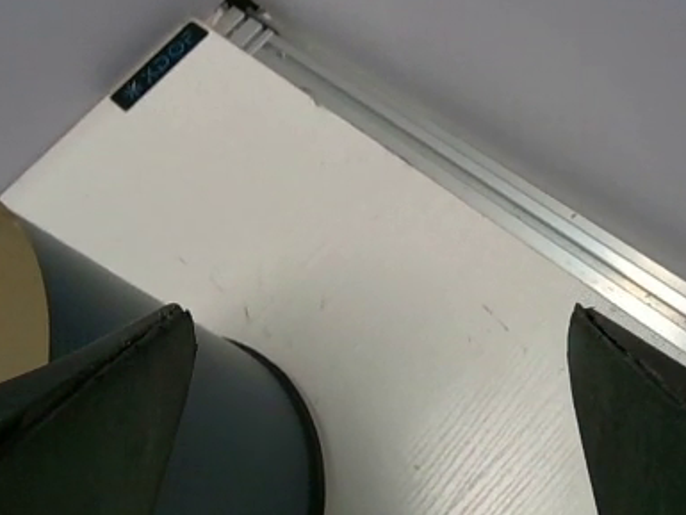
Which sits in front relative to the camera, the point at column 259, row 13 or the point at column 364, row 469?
the point at column 364, row 469
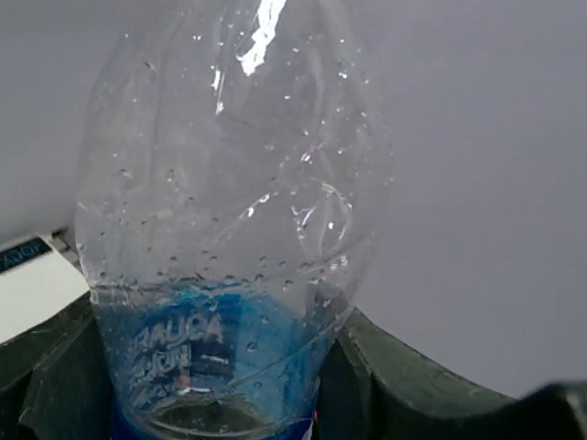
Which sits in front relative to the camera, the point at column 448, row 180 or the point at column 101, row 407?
the point at column 101, row 407
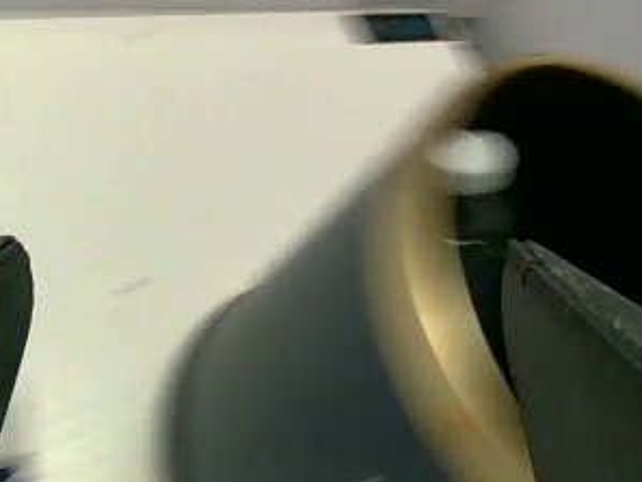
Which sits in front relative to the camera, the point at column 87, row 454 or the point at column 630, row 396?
the point at column 630, row 396
